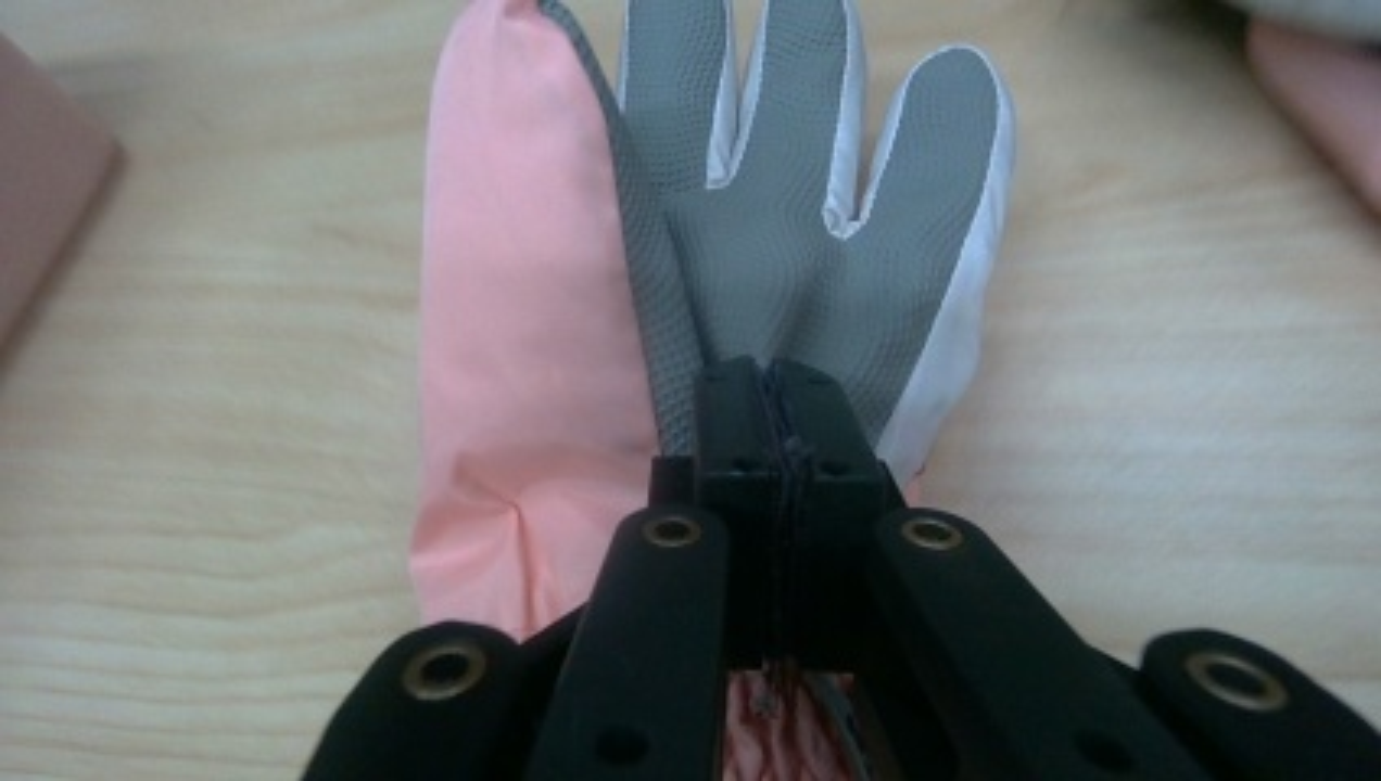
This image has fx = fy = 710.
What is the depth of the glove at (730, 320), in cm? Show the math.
Physical size ≈ 9.7 cm
Endpoints: (425, 308), (975, 330)
Size in the image = √((975 - 425)² + (330 - 308)²) = 550 px
Distance = focal length × physical size / size in the image = 710 × 9.7 / 550 = 12.5 cm
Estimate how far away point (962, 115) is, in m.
0.14
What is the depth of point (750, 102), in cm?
15.0
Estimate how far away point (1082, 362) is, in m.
0.15
